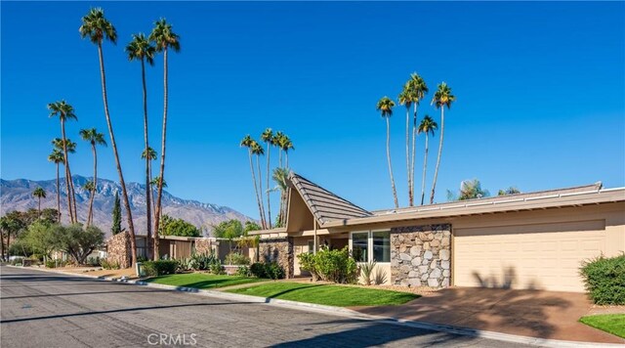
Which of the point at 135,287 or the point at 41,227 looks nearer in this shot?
the point at 135,287

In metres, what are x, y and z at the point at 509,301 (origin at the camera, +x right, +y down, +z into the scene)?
(6.13, 3.97, 15.12)

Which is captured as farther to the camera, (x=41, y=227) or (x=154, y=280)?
(x=41, y=227)

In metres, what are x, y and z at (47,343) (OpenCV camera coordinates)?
(-5.66, 3.62, 10.35)

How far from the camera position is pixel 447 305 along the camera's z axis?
50.6 ft

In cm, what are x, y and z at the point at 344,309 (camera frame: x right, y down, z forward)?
(103, 438, 1570)

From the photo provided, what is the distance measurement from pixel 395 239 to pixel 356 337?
10.5m

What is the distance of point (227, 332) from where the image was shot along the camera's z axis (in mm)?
11445

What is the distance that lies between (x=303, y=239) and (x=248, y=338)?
734 inches

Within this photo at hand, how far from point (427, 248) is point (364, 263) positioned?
3.93 m

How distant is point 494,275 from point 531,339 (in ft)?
23.6

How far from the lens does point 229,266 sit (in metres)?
35.5

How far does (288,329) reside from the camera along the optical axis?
12.0 metres

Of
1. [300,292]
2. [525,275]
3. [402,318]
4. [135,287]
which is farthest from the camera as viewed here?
[135,287]

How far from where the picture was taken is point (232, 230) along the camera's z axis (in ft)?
175

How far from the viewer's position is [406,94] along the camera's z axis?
4934 centimetres

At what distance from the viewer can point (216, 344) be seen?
10055mm

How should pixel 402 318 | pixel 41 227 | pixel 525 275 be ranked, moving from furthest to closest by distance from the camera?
pixel 41 227 → pixel 525 275 → pixel 402 318

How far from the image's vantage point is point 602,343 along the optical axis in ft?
32.5

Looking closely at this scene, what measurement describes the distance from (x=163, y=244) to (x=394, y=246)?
39.5 m

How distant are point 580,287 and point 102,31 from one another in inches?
1482

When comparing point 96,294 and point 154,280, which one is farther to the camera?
point 154,280

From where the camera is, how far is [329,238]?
91.2 feet
